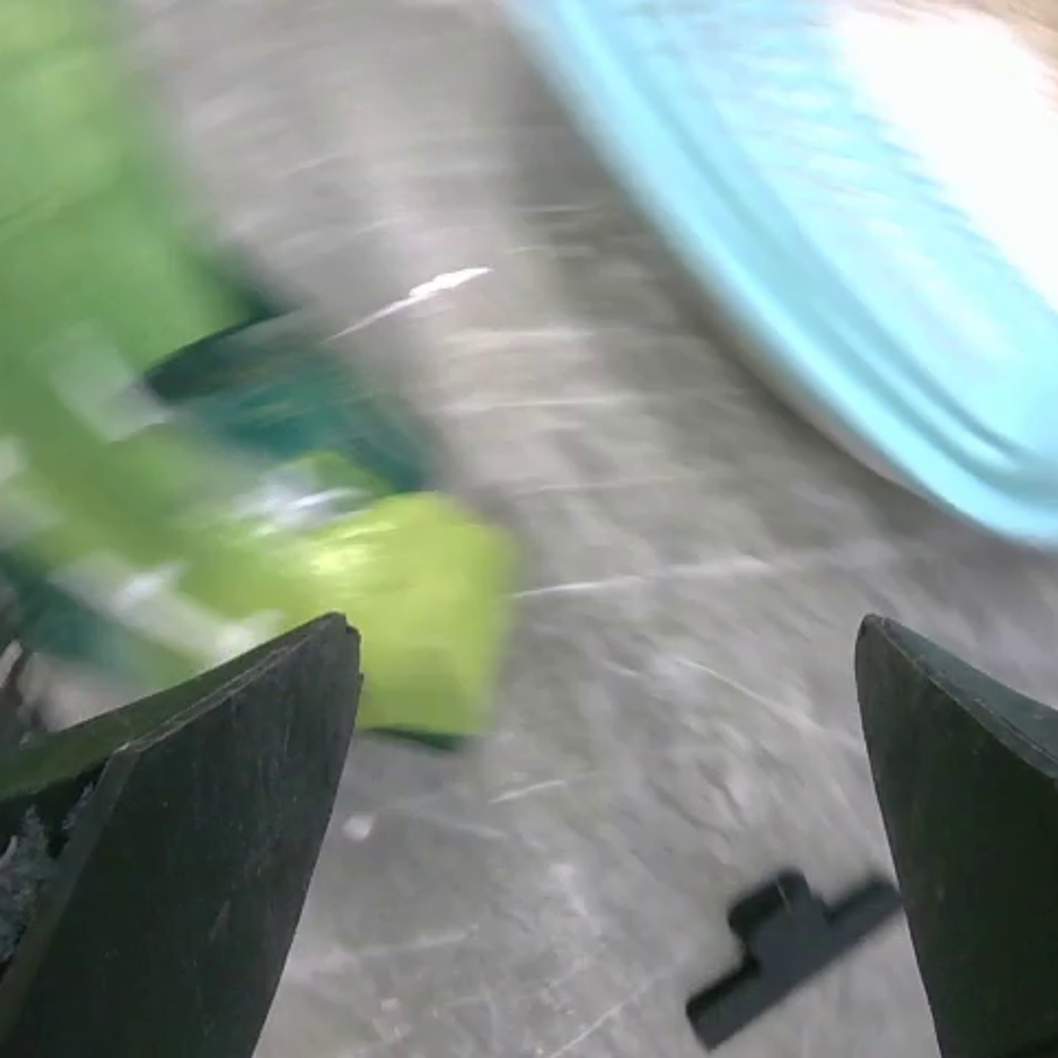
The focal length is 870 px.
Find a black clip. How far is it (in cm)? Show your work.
Position in the image: (783, 924)
Edges: (747, 896), (808, 978)
Apparent span = sqrt((808 - 747)^2 + (978 - 896)^2) = 102 px
Physical span ≈ 3.9 cm
Depth = focal length * physical span / apparent span = 870 * 3.9 / 102 = 33.3 cm
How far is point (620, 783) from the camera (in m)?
0.347
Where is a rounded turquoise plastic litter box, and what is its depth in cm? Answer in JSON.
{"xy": [880, 309], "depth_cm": 27.0}
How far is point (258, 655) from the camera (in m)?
0.120
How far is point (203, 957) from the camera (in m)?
0.097
